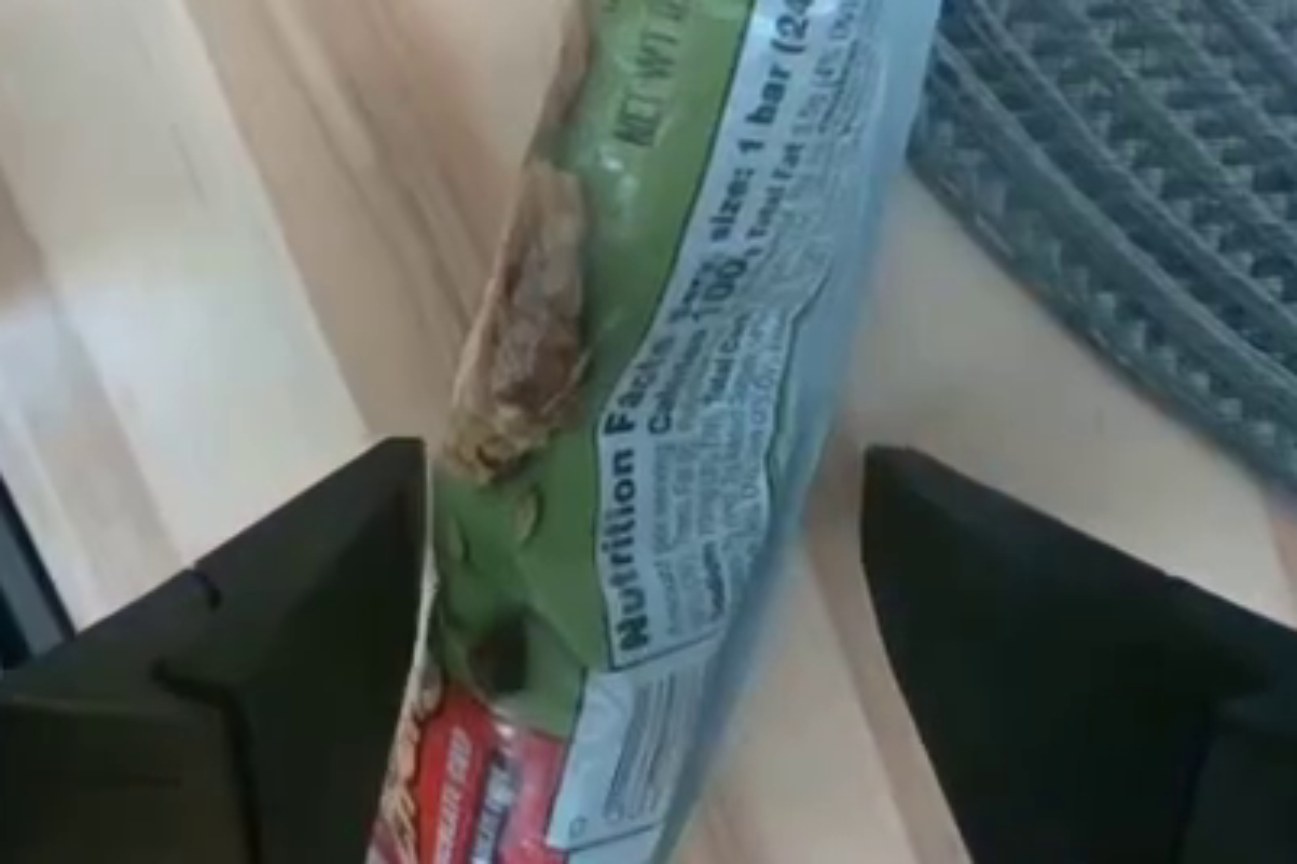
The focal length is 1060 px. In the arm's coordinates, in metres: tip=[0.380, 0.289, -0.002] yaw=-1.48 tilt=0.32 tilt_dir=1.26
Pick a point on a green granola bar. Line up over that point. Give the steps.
Green granola bar: pixel (690, 325)
Going straight down, the gripper lands at: (648, 475)
Gap right in the image ≈ 0.006 m
Gap up in the image ≈ 0.021 m
Image right, in the arm's axes = (cos(yaw), sin(yaw)) = (cos(-1.48), sin(-1.48)) = (0.091, -0.996)
Image up, in the arm's axes = (-sin(yaw), cos(yaw)) = (0.996, 0.091)
Move = gap right × image right + gap up × image up = 0.006 × (0.091, -0.996) + 0.021 × (0.996, 0.091) = (0.021, -0.004) m
Target = tip + move = (0.380, 0.289) + (0.021, -0.004) = (0.401, 0.285) m
Distance to move = √(0.021² + (-0.004)²) = 0.021 m
Lined up before the move (within 0.02 m)? 0.021 ≥ 0.02, so no
